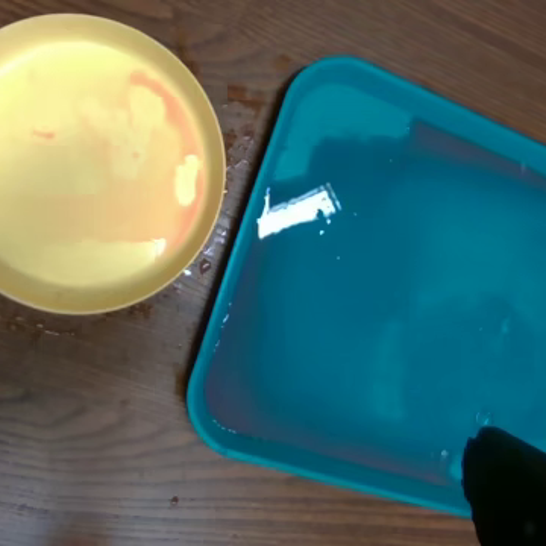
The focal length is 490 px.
(1) Tell me whether the pale yellow plate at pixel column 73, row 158 is left or right of the end effector.
Solution: left
(2) Work out how far left or right the turquoise tray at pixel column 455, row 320 is from the claw. Use centimetres. Roughly is fine. Just the number. Use signs: + is right.
Solution: +18
(3) how much further does the gripper need to advance to be level with the pale yellow plate
Use centimetres. Roughly is fine. Just the number.
Solution: 25
(4) Is the gripper going to be short of the turquoise tray even after moving 60 centimetres in the direction it points?
Solution: No
